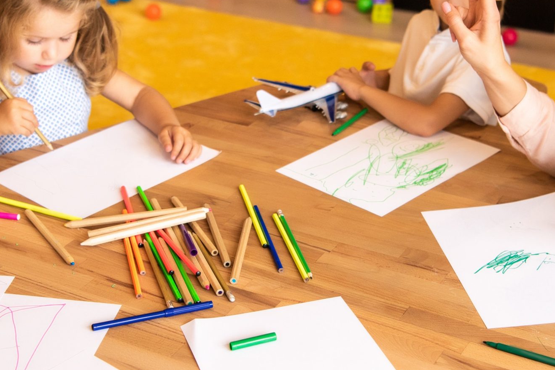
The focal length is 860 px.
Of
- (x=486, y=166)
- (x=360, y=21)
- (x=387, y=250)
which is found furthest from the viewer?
(x=360, y=21)

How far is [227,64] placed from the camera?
3.30m

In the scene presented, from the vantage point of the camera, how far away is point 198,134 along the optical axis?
156 cm

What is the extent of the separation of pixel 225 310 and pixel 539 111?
63 cm

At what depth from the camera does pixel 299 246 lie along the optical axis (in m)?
1.21

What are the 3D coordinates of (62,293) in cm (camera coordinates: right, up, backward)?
(-28, -14, -111)

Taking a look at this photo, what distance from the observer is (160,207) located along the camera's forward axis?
4.33 ft

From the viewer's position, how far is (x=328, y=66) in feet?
10.7

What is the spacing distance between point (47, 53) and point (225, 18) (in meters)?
2.14

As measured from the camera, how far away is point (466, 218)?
129 centimetres

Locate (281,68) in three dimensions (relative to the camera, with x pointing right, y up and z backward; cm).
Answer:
(1, 44, -325)

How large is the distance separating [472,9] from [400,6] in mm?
2364

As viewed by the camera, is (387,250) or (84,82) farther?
(84,82)

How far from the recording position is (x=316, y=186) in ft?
4.51

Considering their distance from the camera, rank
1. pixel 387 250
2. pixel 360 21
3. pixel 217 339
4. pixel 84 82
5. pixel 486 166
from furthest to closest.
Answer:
pixel 360 21 > pixel 84 82 > pixel 486 166 > pixel 387 250 > pixel 217 339

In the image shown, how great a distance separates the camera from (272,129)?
157cm

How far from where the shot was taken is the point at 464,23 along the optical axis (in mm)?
1422

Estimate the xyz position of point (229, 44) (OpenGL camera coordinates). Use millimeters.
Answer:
(-194, 569, -3475)

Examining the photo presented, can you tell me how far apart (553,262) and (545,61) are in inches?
87.7

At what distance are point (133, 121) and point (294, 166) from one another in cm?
37

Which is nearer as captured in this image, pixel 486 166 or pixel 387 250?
pixel 387 250

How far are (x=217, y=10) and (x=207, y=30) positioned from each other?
0.79ft
